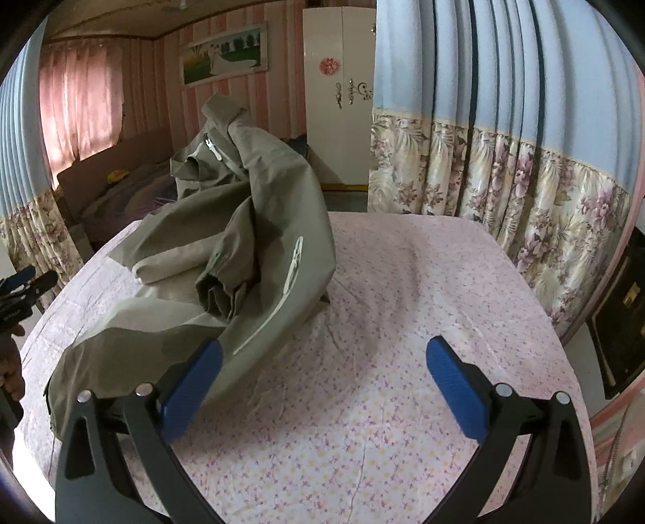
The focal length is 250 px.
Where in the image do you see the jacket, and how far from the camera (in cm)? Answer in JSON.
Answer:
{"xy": [250, 225], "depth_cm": 28.9}

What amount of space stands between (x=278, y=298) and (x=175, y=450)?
0.212 metres

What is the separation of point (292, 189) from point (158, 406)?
0.259 m

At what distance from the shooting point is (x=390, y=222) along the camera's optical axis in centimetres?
53.1

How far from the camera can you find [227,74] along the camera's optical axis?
2.369m

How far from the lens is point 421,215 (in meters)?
0.561

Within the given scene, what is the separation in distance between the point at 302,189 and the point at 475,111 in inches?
20.03

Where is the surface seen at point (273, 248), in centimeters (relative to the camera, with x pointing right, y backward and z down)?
(-6.2, -30.2, -2.0)

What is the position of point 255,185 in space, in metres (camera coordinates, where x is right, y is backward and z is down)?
(-0.082, -0.277, -0.094)

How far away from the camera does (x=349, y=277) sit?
38.9 centimetres

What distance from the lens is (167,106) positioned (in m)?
2.571

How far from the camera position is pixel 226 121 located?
1.012 feet

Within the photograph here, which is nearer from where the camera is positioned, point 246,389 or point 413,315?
point 246,389

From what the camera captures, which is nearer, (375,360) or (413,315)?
(375,360)

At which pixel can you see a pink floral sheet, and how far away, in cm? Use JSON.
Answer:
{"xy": [404, 323], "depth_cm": 30.7}

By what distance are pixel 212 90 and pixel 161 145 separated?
1102 millimetres

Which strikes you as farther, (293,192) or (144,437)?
(293,192)

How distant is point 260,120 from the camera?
2.806m

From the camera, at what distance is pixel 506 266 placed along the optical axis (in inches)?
15.44
